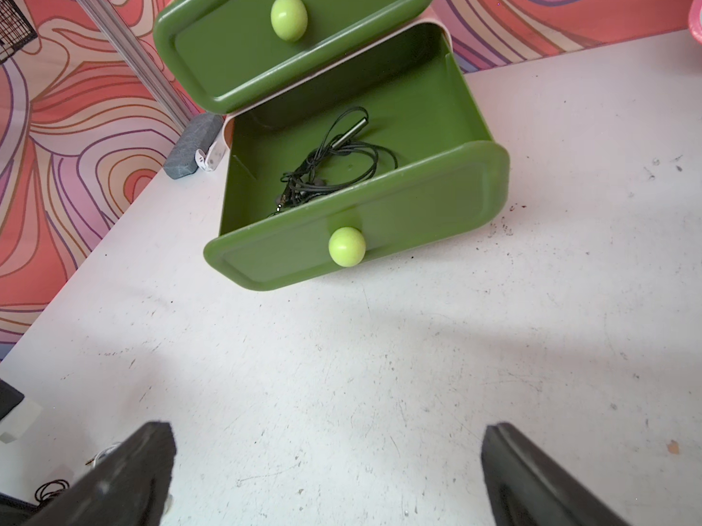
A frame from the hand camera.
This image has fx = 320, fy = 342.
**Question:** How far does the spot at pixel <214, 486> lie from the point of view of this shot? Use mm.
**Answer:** 257 mm

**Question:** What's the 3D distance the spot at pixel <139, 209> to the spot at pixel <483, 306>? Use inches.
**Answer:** 25.8 in

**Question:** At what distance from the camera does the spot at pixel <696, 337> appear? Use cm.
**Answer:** 20.3 cm

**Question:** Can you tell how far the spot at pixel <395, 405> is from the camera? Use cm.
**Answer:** 24.2 cm

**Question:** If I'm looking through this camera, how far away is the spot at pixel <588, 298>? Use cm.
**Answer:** 23.5 cm

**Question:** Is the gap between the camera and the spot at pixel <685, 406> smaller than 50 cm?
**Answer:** yes

